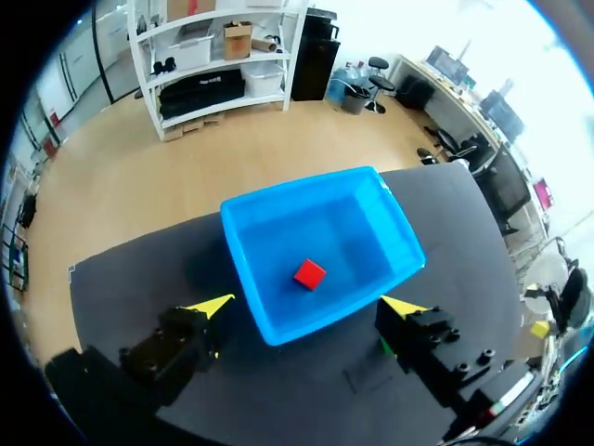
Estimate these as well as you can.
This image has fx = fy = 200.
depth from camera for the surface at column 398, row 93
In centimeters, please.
199.5
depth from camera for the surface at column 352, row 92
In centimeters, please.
149.8
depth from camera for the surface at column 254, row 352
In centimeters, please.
21.4
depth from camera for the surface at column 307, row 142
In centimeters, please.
137.5
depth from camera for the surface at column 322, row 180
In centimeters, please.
25.0
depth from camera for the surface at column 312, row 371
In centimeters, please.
21.4
